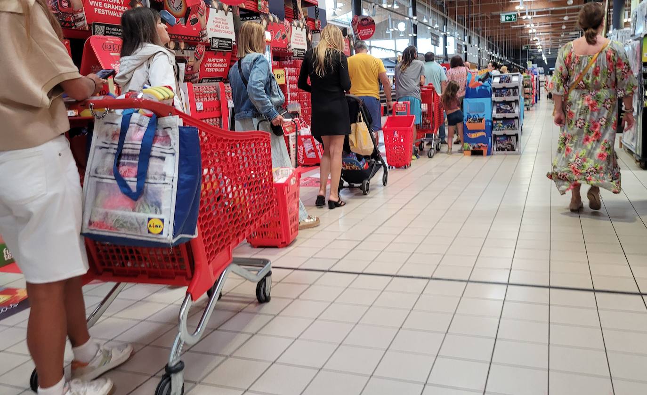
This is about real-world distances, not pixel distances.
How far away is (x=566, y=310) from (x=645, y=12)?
16.0ft

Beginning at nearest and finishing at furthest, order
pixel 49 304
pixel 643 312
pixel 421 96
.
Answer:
pixel 49 304 < pixel 643 312 < pixel 421 96

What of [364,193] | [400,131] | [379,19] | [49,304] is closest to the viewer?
[49,304]

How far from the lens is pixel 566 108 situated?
14.9ft

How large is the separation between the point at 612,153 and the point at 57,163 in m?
4.17

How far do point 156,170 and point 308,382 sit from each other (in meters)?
1.03

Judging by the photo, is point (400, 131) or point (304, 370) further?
point (400, 131)

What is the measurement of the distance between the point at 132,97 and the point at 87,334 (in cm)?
101

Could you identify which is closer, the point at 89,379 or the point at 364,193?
the point at 89,379

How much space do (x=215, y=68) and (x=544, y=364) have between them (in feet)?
15.2

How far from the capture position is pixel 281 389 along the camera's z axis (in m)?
2.15

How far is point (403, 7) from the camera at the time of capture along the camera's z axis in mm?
20516

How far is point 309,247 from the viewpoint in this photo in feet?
13.5

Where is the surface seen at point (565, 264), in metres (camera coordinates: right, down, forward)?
(1.51, 0.42, 3.39)

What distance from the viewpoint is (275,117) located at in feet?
13.8

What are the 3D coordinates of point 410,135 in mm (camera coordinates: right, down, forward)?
(1213, -861, 7586)

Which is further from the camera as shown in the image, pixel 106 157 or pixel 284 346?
pixel 284 346

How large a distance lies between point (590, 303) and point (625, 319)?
0.21 meters

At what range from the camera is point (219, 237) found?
7.66 ft

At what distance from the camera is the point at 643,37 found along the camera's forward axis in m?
6.28

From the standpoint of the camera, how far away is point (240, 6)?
6629 millimetres

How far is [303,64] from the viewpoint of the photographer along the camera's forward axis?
517 cm

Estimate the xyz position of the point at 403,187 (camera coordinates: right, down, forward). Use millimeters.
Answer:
(943, -116, 6383)
